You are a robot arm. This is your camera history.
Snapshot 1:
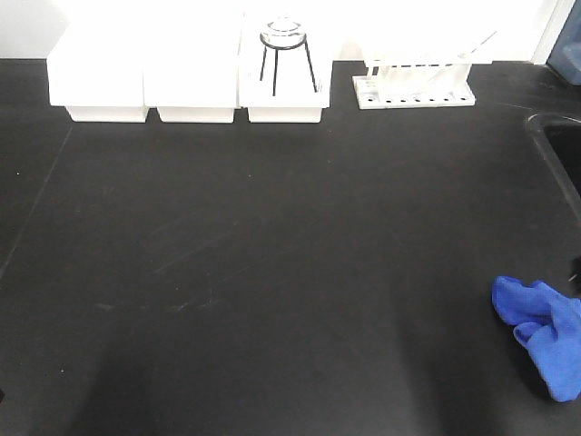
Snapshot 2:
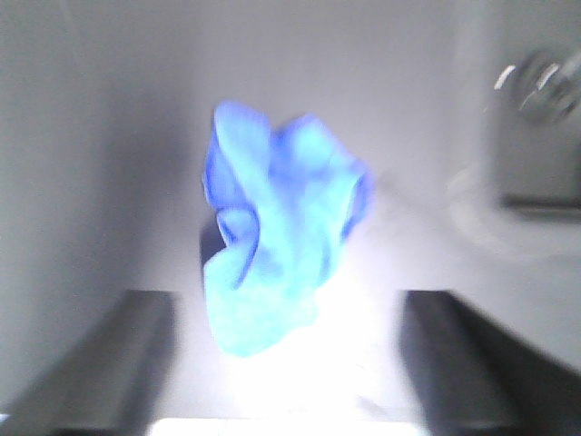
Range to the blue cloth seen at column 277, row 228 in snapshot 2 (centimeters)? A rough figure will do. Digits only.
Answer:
28
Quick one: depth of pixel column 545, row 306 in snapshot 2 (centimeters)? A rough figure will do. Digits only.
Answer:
31
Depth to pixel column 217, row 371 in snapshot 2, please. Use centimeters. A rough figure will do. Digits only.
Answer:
29
